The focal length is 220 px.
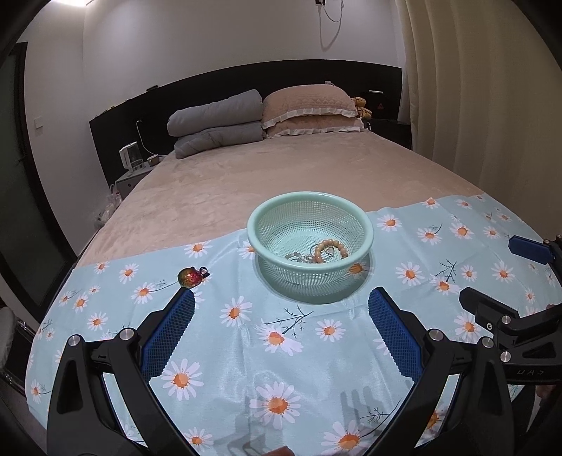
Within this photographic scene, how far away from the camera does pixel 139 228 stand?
0.556m

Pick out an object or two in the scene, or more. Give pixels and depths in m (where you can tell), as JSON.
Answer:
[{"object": "red-green pendant", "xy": [190, 277], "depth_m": 0.358}, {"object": "peach bead bracelet", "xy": [332, 249]}, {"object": "beige bed", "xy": [281, 168], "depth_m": 0.791}, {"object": "daisy cloth", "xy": [245, 350], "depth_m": 0.251}, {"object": "nightstand", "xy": [132, 175], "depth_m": 1.328}, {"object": "mint green mesh basket", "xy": [267, 225]}]

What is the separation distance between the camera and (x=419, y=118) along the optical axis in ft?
4.034

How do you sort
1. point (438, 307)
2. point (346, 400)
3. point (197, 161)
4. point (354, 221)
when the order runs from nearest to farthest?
point (346, 400), point (438, 307), point (354, 221), point (197, 161)

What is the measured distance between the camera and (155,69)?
48.02 inches

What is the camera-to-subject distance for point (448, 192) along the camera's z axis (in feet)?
1.731

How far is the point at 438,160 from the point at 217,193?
1514 mm

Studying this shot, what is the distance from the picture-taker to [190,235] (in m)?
0.487

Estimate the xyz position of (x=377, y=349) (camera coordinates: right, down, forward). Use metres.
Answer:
(0.128, 0.161, 0.232)

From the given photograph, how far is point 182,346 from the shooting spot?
256 mm

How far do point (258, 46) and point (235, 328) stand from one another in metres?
1.872

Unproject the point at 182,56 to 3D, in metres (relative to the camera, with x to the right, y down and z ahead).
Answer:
(-0.795, -1.405, 1.206)

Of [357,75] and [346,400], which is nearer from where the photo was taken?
[346,400]

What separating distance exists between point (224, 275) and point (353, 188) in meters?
0.431

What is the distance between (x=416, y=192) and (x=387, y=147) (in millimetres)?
533

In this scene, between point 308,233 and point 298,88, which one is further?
point 298,88

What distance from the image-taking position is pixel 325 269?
0.269 metres

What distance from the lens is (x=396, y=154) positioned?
85.5 centimetres
